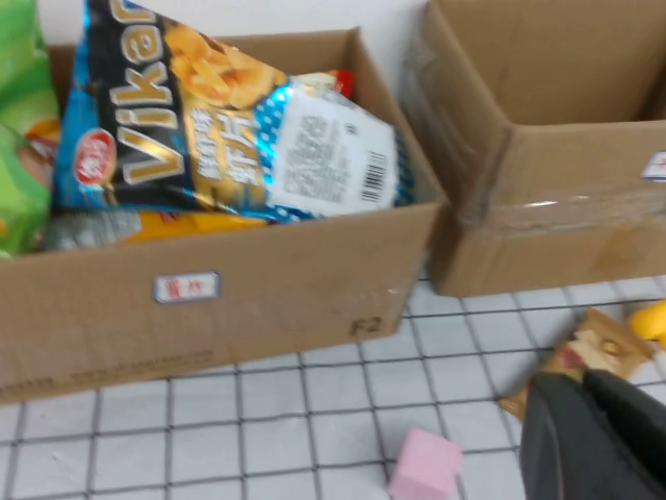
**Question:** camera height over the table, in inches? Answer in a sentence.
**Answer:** It's 16 inches up.

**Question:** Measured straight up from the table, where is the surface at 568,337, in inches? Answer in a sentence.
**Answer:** It's 0 inches up.

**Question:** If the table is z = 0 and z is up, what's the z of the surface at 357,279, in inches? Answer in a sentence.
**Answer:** Its height is 3 inches.

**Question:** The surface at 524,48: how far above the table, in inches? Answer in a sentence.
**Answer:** It's 6 inches up.

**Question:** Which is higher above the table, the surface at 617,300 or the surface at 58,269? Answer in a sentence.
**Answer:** It's the surface at 58,269.

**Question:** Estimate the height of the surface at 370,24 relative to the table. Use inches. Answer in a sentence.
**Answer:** Its height is 6 inches.

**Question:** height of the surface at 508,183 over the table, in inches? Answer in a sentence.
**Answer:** It's 5 inches up.

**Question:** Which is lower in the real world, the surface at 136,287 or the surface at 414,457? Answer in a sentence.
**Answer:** It's the surface at 414,457.

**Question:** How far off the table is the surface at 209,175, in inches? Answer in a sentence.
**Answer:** It's 6 inches up.

